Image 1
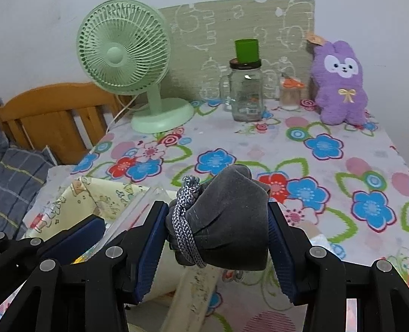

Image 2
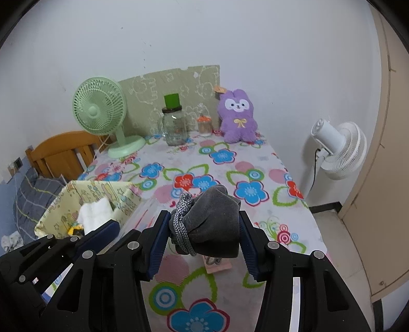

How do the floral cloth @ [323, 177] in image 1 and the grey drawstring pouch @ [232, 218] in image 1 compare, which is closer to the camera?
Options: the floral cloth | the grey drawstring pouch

the grey drawstring pouch

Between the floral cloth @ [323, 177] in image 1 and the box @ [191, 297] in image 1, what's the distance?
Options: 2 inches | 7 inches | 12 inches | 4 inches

12 inches

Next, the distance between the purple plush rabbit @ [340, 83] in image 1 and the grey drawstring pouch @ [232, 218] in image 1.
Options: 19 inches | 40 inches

19 inches

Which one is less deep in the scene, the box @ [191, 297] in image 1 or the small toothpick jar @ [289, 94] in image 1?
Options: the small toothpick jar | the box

the box

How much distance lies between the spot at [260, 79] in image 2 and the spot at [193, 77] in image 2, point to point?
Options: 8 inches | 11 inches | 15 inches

11 inches

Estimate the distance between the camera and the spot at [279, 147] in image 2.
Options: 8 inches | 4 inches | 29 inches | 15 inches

29 inches

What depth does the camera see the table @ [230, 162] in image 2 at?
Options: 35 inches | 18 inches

18 inches

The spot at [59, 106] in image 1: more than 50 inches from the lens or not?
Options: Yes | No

No

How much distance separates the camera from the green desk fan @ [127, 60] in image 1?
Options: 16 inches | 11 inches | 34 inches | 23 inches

16 inches

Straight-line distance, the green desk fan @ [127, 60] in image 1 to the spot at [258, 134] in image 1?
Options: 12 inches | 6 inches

12 inches

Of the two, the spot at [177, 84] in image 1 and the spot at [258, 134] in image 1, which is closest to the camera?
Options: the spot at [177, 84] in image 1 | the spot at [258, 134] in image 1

the spot at [258, 134] in image 1

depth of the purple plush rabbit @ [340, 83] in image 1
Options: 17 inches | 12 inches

17 inches

